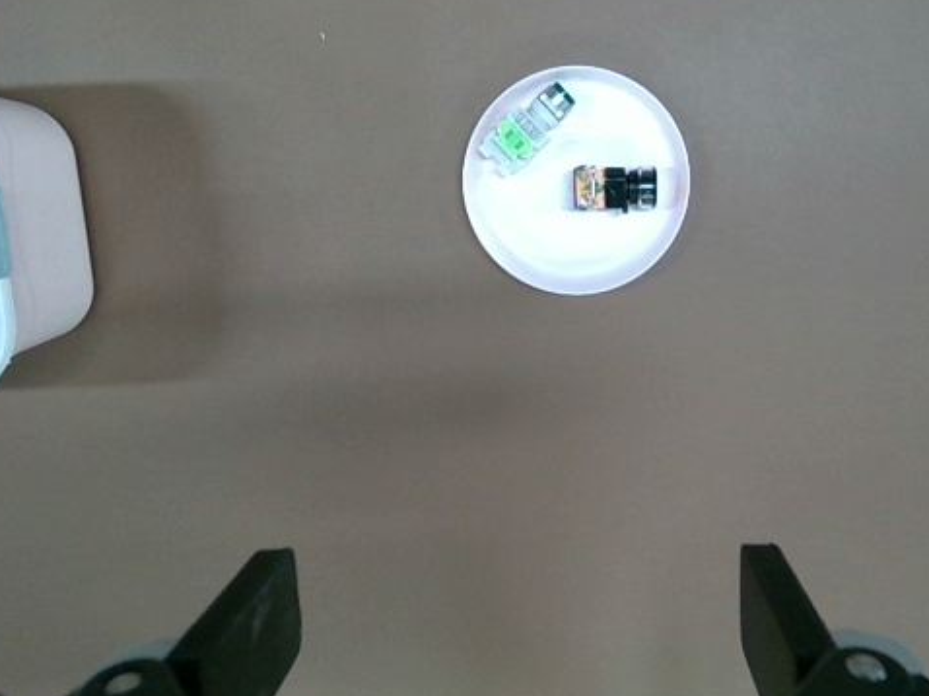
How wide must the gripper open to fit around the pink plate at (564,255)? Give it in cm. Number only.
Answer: 18.7
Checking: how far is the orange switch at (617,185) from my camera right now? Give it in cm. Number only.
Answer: 61.2
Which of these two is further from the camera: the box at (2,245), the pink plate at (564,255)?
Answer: pink plate
